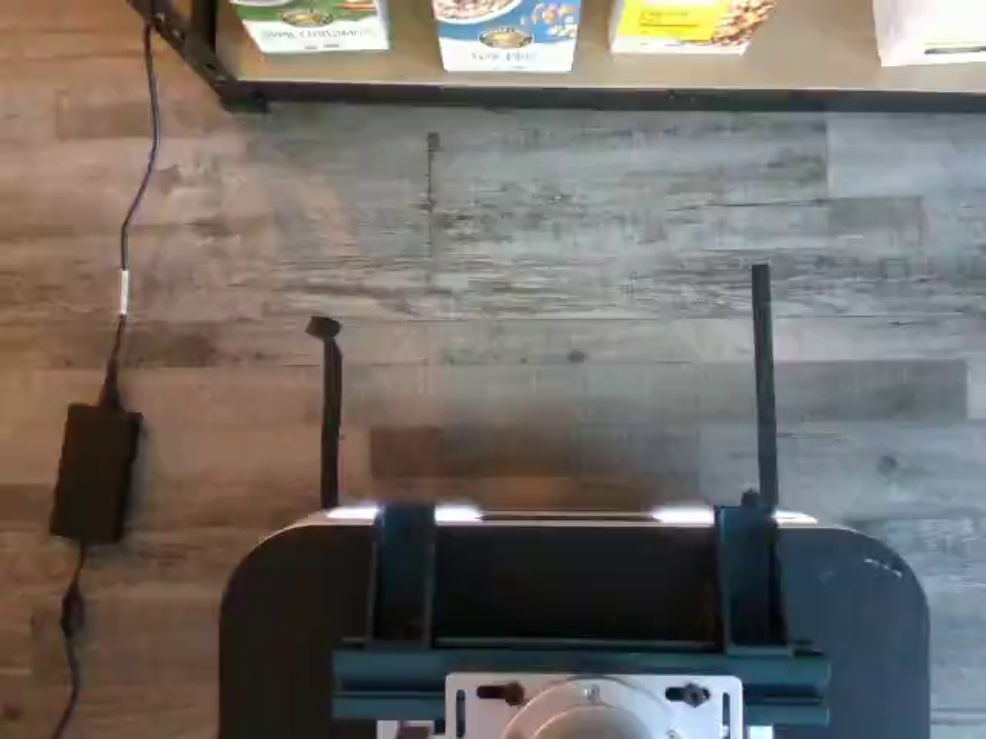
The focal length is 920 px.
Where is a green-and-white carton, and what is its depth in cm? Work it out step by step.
Location: (285, 26)
Edge pixels: (245, 26), (387, 26)
Size in the image = 387 - 245 = 142 px
Physical size ≈ 12.8 cm
Depth = focal length · physical size / size in the image = 920 · 12.8 / 142 = 82.9 cm
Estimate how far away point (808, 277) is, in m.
0.984
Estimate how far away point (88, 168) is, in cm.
100.4
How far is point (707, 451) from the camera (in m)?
0.984
